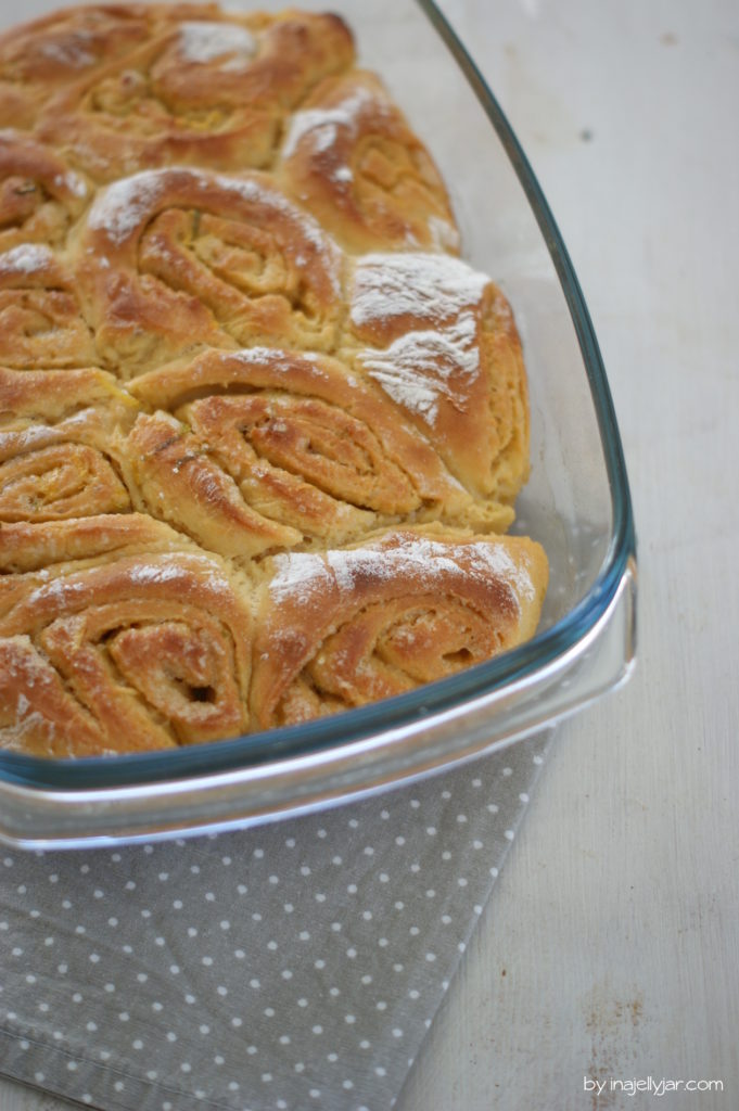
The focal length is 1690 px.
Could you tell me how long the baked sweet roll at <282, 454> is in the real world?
90 mm
